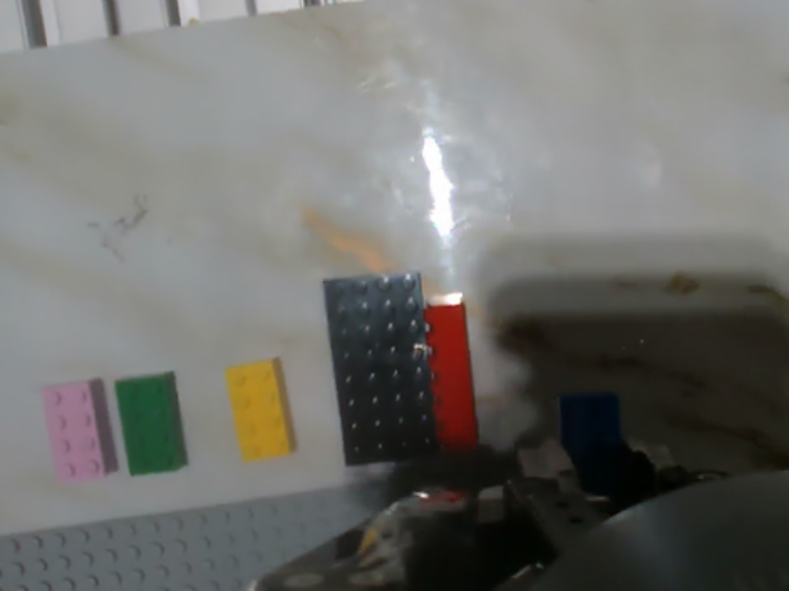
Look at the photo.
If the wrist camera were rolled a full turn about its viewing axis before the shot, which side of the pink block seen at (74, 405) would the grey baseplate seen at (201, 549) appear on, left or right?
Right

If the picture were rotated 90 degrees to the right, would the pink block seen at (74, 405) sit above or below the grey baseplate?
Above

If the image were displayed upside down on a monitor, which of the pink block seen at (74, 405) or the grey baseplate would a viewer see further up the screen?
The grey baseplate

